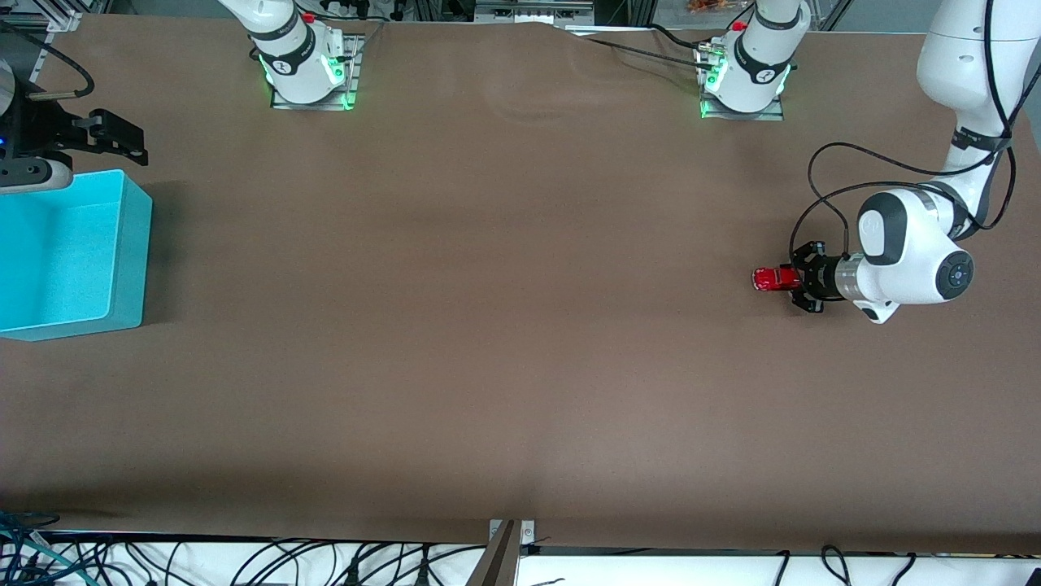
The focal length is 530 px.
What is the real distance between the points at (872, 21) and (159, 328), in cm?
285.6
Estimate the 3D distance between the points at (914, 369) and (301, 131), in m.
1.411
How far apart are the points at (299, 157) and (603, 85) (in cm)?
72.1
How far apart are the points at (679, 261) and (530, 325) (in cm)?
34.7
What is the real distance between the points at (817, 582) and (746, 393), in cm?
34.4
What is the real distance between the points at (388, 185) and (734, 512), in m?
0.968
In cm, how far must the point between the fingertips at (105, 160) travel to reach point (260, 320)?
46.9
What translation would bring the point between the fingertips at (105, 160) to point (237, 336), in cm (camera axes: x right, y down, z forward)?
-4.4, 25.7, 40.0
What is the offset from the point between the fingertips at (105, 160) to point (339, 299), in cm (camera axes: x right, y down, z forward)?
15.4, 18.1, 42.6
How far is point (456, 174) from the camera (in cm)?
119.7
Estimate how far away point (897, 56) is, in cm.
130.5
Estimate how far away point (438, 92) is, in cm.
126.3
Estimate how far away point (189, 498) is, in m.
0.982
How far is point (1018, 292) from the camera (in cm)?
110.5
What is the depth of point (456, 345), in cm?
106.9
